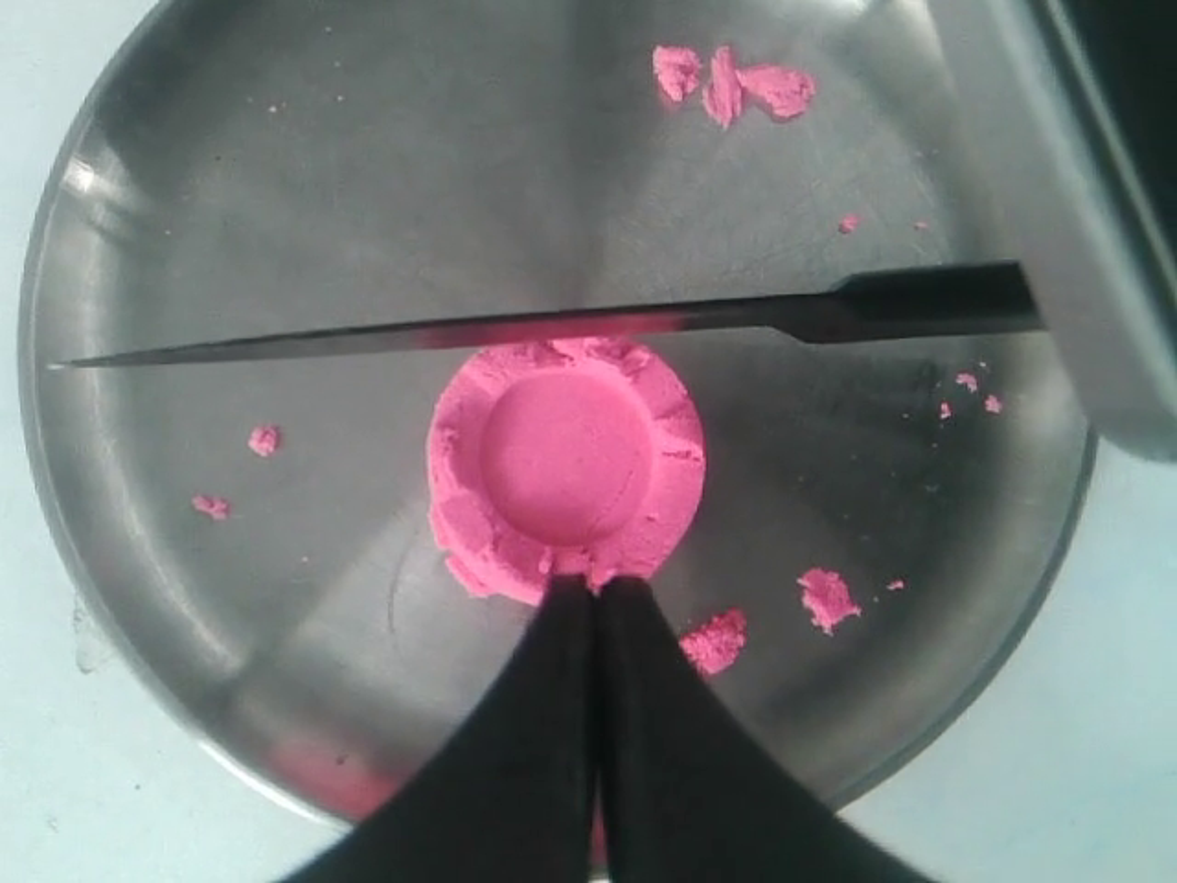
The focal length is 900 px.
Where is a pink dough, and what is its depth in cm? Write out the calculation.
Position in the image: (565, 442)
Opposite edges: (429, 480), (702, 459)
Span in pixels = sqrt((702 - 429)^2 + (480 - 459)^2) = 274 px
Real span: about 5.9 cm
Distance = focal length * real span / span in pixels = 900 * 5.9 / 274 = 19.4 cm
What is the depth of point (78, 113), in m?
0.244
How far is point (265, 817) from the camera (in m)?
0.208
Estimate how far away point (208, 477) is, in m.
0.221
